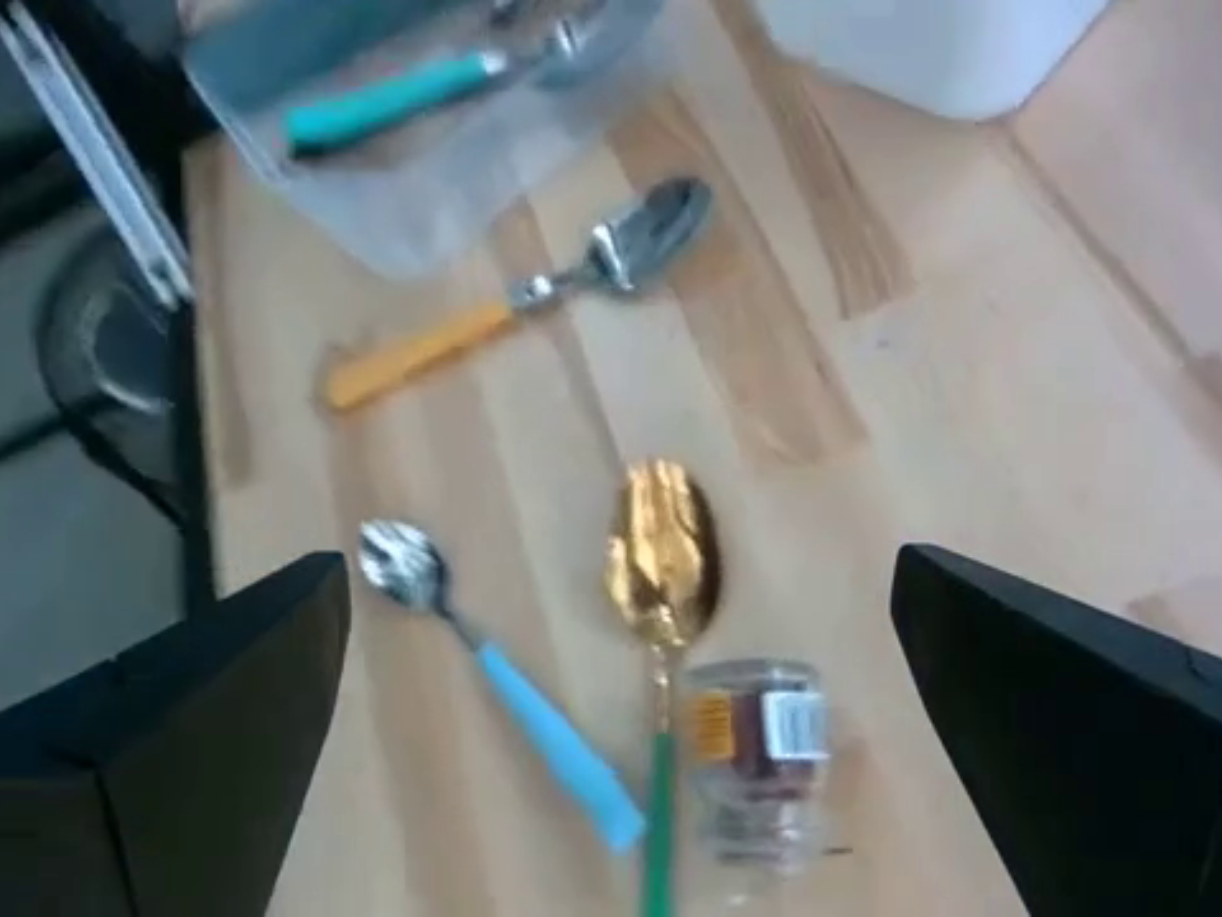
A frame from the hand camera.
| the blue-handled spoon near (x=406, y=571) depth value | 12.7 inches. |
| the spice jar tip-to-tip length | 2.2 inches. |
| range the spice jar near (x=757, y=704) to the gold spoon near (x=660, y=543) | 2.5 inches. |
